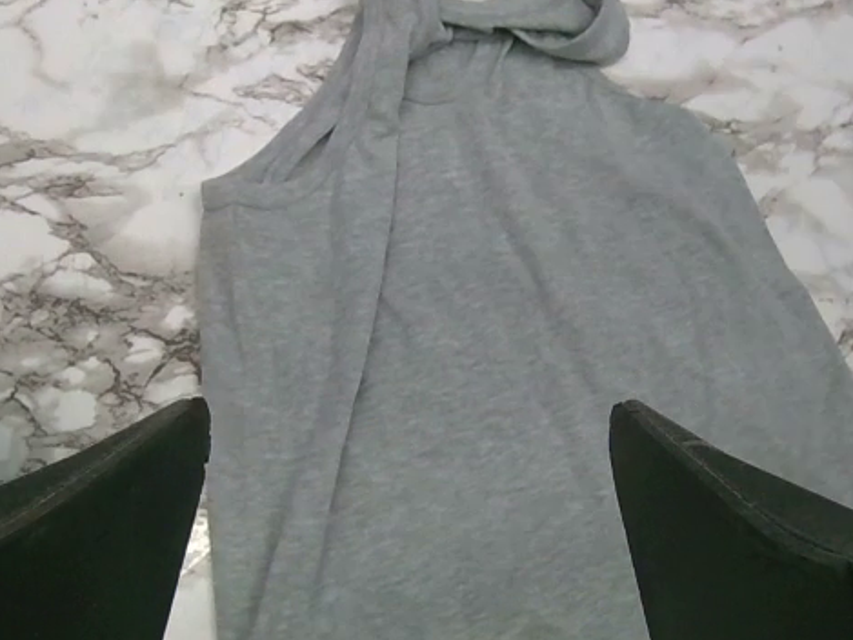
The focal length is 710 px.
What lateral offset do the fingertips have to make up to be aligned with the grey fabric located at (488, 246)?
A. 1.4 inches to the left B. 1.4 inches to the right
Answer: B
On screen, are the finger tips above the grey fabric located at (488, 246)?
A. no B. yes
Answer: A
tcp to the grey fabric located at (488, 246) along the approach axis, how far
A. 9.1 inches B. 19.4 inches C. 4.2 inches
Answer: A
